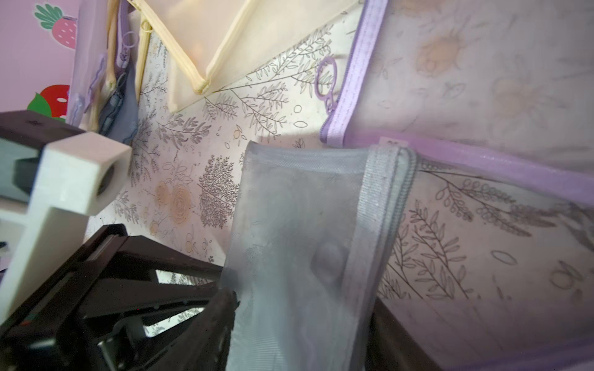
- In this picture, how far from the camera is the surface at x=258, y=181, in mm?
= 160
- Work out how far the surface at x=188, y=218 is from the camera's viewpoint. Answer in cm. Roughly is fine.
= 21
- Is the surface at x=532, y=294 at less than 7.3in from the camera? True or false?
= True
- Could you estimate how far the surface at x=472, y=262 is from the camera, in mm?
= 94
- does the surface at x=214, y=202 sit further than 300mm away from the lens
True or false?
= False
